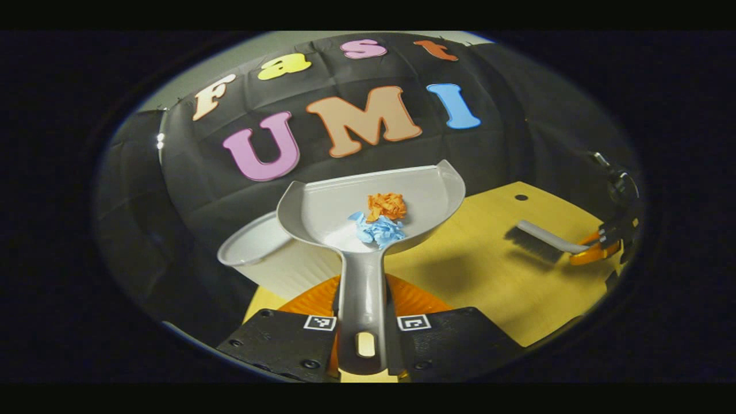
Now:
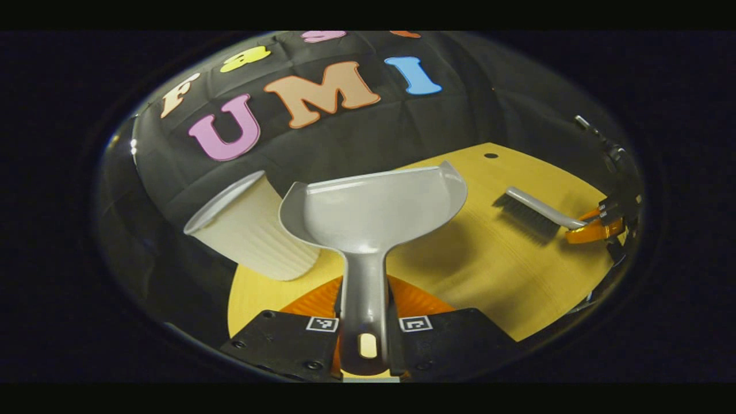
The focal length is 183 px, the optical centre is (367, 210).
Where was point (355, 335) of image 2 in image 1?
on the gripper
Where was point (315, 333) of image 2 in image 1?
on the gripper
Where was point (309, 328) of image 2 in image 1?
on the gripper
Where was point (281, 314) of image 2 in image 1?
on the gripper
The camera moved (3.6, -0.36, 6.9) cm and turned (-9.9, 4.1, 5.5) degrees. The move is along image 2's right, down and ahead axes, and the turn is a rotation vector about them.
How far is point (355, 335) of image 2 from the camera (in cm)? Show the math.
Same point in image 1: it moves with the camera, so can't triangulate
Depth ≈ 8.0 cm
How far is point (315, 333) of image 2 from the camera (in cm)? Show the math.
Same point in image 1: it moves with the camera, so can't triangulate
Depth ≈ 5.9 cm
